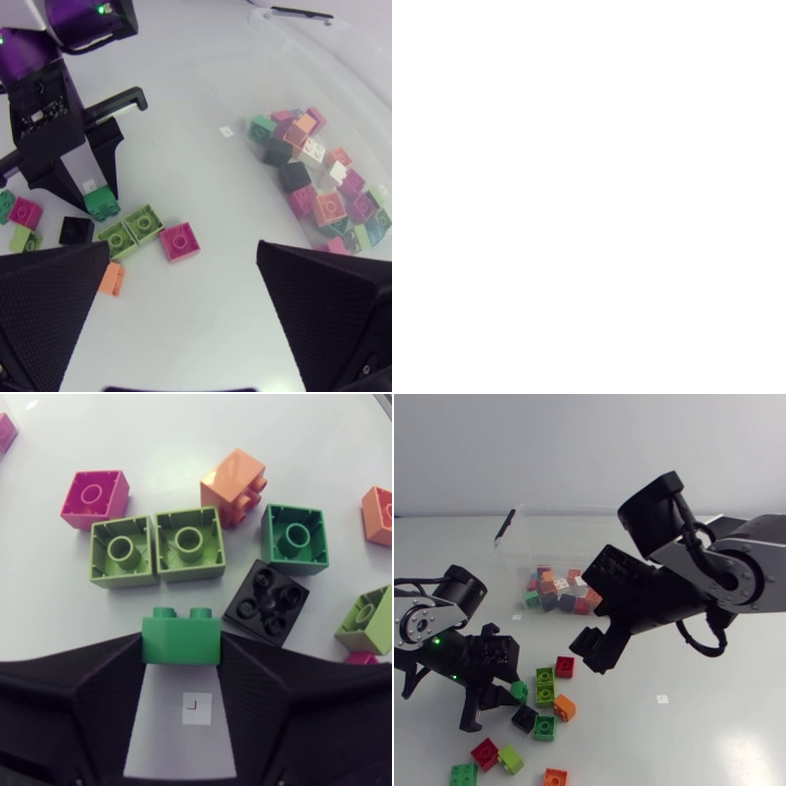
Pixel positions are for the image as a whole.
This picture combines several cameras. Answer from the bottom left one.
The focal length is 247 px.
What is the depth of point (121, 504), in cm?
14.0
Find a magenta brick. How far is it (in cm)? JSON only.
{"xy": [93, 497], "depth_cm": 13.7}
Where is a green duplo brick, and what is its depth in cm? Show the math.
Location: (182, 636)
Edges: (142, 636), (220, 636)
Apparent size = 220 - 142 = 78 px
Physical size ≈ 3.1 cm
Depth = focal length · physical size / apparent size = 247 · 3.1 / 78 = 9.8 cm
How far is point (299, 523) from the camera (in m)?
0.123
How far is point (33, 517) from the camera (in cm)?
15.7
